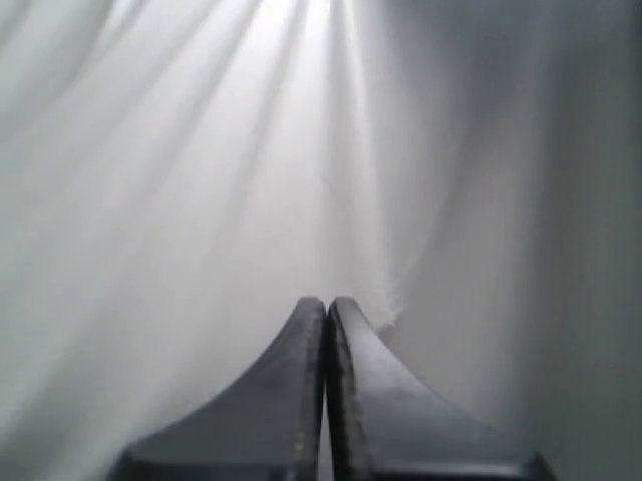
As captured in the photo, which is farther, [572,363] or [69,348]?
[69,348]

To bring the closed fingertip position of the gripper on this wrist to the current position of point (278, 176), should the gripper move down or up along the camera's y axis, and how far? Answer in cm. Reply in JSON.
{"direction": "up", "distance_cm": 11.9}

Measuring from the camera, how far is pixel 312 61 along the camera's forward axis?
945 millimetres

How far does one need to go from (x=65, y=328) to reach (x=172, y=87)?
0.488 metres

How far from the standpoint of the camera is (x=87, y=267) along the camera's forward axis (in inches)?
36.42

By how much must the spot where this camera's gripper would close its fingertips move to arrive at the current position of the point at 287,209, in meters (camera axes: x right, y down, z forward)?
(-0.064, -0.055, 0.818)

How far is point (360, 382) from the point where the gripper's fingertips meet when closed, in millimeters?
43

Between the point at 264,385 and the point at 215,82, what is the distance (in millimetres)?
918

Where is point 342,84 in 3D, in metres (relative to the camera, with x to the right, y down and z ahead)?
(0.042, -0.262, 0.947)

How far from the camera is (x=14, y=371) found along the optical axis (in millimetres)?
909

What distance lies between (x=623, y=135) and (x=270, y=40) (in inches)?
24.88

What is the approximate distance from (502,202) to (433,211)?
0.403ft

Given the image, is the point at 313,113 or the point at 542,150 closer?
the point at 542,150

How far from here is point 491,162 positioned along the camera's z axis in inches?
35.93

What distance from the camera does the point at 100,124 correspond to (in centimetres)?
91.6

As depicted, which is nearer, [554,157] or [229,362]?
[554,157]

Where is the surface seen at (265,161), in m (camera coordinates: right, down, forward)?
(-0.105, -0.114, 0.944)

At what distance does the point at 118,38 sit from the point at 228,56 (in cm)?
20.0

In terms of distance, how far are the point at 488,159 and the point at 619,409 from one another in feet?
1.553

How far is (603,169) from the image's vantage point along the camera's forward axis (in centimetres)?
82.1

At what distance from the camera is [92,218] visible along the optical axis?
0.924 m

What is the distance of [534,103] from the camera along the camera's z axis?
877 mm

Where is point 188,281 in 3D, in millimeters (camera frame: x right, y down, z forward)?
(-250, 113, 937)

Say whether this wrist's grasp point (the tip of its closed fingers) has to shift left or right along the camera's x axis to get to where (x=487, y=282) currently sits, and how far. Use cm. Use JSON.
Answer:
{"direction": "right", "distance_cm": 29.7}

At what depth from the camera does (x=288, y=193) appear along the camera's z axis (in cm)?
93.9
